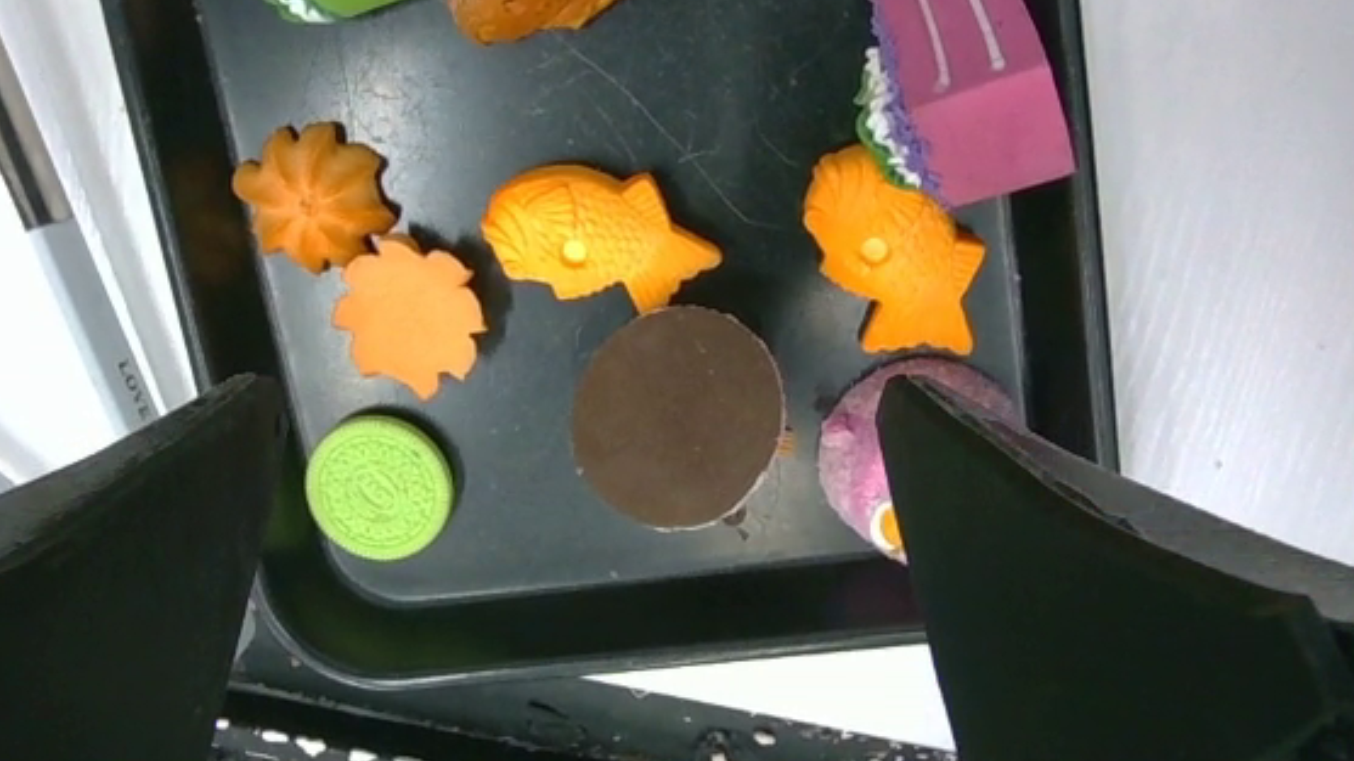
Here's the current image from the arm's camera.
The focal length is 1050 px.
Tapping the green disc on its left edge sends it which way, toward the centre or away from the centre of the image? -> toward the centre
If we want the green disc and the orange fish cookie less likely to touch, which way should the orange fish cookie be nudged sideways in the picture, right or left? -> right
